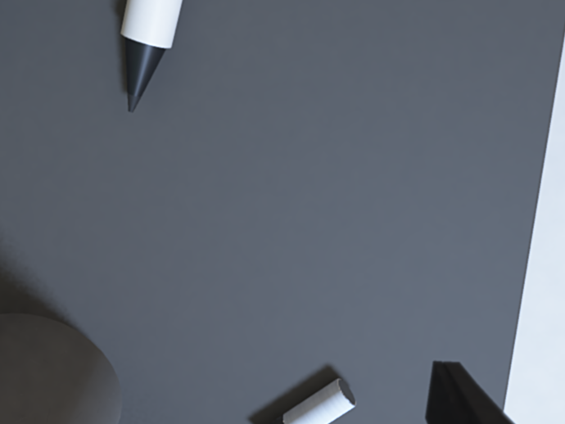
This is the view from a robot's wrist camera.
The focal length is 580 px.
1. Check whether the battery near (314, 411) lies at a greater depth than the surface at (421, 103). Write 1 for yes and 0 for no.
1
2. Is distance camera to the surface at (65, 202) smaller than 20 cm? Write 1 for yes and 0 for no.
0
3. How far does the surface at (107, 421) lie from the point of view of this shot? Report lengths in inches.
It's roughly 10.0 in from the lens.
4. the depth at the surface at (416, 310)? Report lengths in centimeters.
Depth: 26.3 cm.
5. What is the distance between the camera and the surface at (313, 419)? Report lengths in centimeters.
Roughly 26.7 cm.
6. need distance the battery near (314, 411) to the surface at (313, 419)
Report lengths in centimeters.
The distance is about 0.4 cm.
